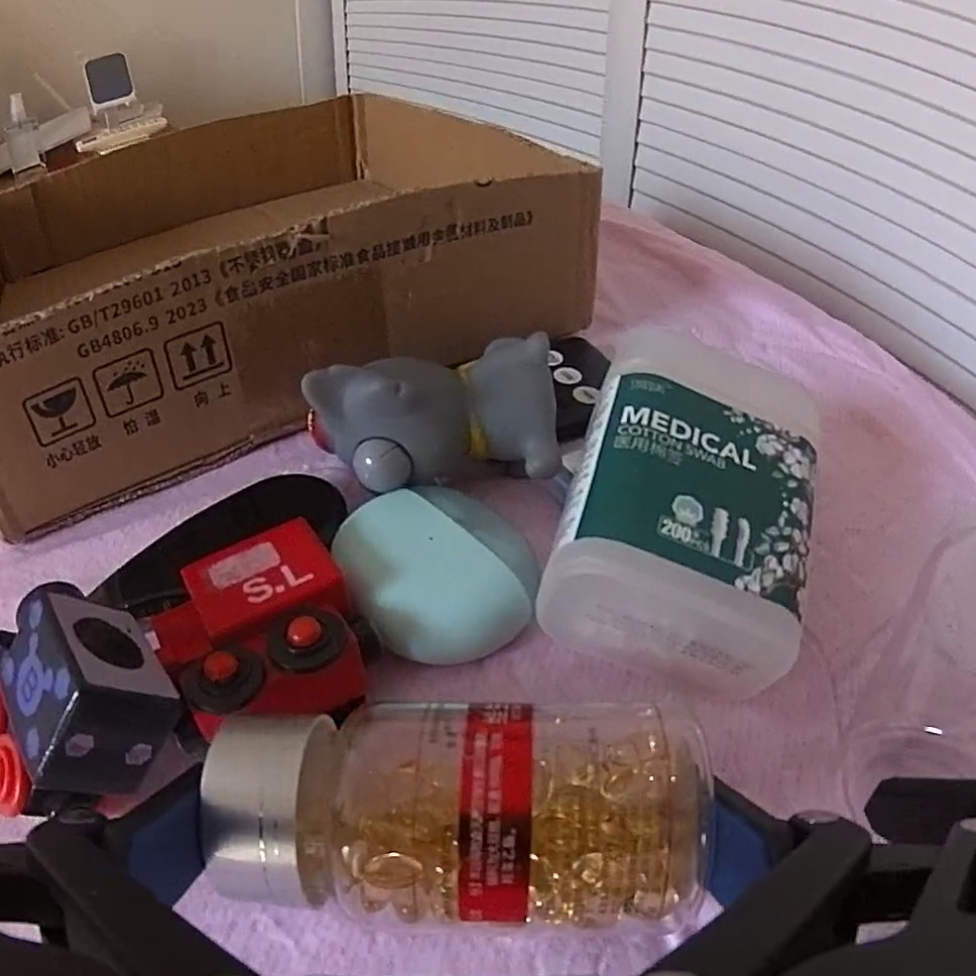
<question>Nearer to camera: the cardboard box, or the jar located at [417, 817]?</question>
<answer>jar</answer>
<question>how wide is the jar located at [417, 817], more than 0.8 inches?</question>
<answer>yes</answer>
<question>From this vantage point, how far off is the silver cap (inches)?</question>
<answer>5.2</answer>
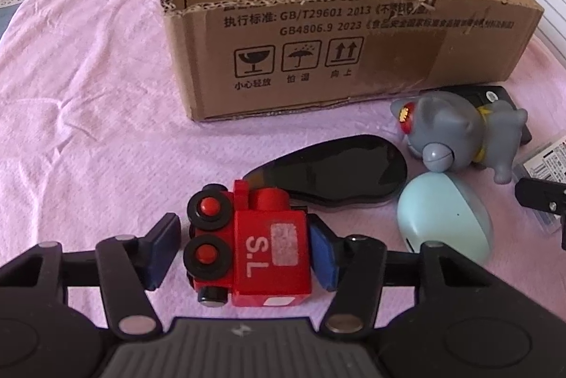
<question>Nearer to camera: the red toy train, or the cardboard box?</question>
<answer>red toy train</answer>
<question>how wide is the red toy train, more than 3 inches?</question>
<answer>no</answer>
